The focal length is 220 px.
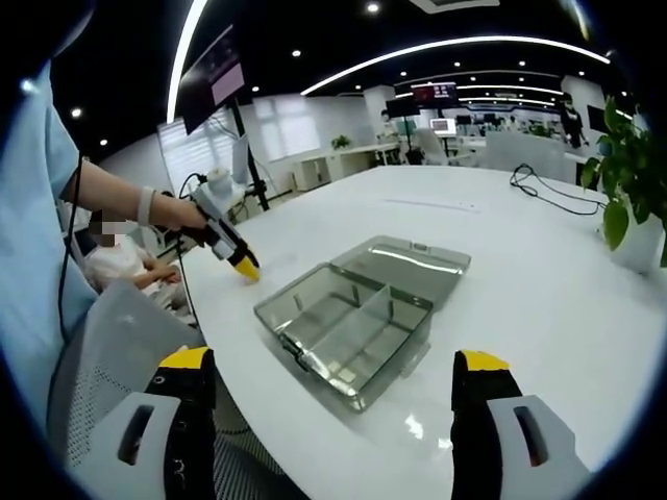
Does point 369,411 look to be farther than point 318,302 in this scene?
No

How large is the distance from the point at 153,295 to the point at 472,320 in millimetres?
1342

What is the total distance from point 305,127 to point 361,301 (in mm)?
5722

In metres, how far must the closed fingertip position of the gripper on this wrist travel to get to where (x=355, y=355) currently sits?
0.10

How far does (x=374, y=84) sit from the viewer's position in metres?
4.55

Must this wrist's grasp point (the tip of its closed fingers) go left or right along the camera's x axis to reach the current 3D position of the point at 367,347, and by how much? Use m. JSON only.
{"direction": "right", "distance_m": 0.031}

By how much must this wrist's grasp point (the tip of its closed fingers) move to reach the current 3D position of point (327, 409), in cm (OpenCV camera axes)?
(-1.0, 7.7, 3.7)

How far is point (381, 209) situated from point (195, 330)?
0.51 m

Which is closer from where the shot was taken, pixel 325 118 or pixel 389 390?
pixel 389 390

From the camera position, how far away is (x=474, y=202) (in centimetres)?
48.9

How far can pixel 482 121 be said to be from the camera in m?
4.15

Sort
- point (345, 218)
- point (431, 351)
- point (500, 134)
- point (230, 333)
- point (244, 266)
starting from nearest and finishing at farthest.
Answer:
point (431, 351) → point (230, 333) → point (244, 266) → point (345, 218) → point (500, 134)

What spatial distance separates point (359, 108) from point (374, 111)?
0.82m

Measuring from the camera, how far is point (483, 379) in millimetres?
65

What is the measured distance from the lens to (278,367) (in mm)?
216

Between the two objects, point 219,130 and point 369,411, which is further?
point 219,130

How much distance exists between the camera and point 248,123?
4.18m

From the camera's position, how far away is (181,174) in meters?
3.74

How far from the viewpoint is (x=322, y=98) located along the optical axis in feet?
15.92

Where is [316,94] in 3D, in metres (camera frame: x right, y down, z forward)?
(-0.477, -4.285, 4.738)

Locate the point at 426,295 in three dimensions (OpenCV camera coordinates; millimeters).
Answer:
(102, 45, 226)

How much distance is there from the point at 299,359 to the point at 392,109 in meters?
3.96

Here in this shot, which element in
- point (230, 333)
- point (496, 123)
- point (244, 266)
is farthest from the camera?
point (496, 123)

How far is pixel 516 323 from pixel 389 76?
20.291ft

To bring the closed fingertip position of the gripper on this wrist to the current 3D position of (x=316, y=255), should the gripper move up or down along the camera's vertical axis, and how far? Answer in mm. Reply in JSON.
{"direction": "up", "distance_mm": 60}

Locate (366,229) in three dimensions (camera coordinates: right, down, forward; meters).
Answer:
(0.071, -0.056, 0.482)

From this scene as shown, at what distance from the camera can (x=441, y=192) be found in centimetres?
61.4
